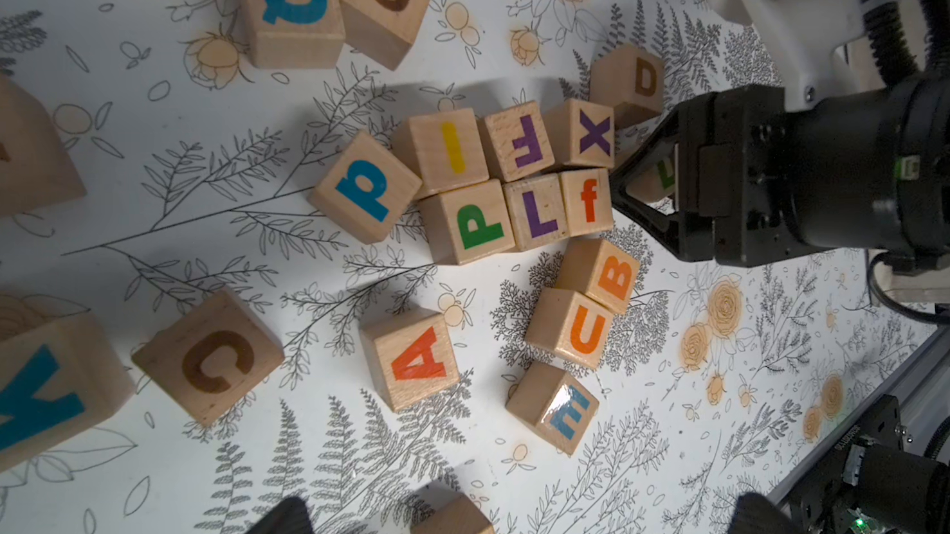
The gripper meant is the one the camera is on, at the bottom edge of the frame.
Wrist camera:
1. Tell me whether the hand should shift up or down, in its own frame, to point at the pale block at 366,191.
up
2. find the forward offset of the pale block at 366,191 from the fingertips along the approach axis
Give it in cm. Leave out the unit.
9.4
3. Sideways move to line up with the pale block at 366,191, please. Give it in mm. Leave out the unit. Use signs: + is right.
-56
